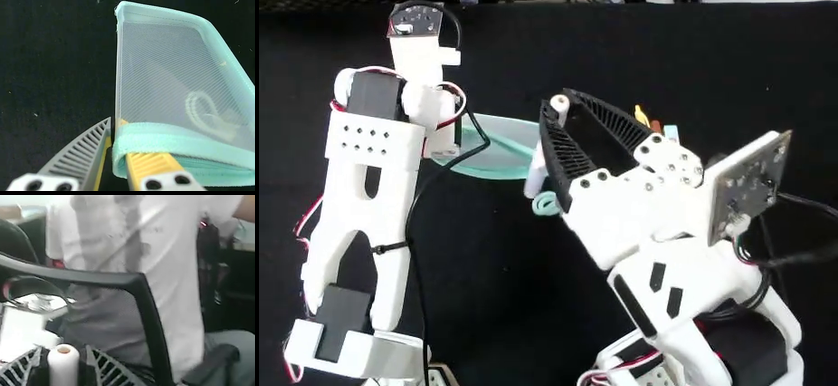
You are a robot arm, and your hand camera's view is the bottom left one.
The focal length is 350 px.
Q1. Looking at this photo, what's the depth of point [139, 372] in cm?
A1. 66.1 cm

Q2. Could you work out the distance between point [72, 226] and point [178, 271] in cm?
A2. 25.1 cm

Q3. What distance separates the black office chair at [96, 278] from the camera in cm?
A3. 57.0 cm

Q4. Does point [178, 271] fall at a range of less than 40 cm from the camera? Yes or no?
A4. No

Q5. What's the 3D distance point [246, 271] to the black office chair at [96, 278] in cm?
A5. 87.7 cm

Q6. Along the viewing direction, how far away is point [137, 253] in cm?
A6. 73.5 cm

